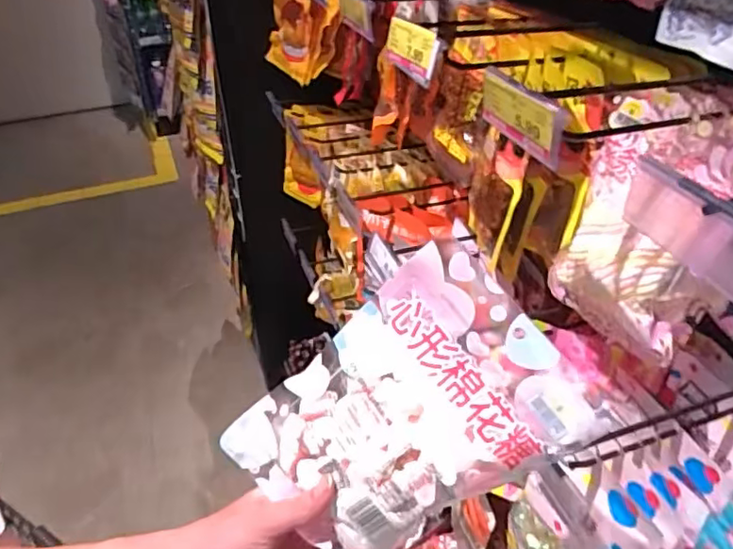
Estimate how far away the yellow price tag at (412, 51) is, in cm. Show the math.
Edge pixels: (385, 41), (437, 61)
Physical span ≈ 5.3 cm
Apparent span = √((437 - 385)² + (61 - 41)²) = 56 px
Focal length ≈ 570 px
Depth = focal length · physical span / apparent span = 570 · 5.3 / 56 = 53.9 cm
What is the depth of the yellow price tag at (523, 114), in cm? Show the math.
Edge pixels: (486, 70), (555, 170)
Physical span ≈ 9.1 cm
Apparent span = √((555 - 486)² + (170 - 70)²) = 121 px
Depth = focal length · physical span / apparent span = 570 · 9.1 / 121 = 42.9 cm
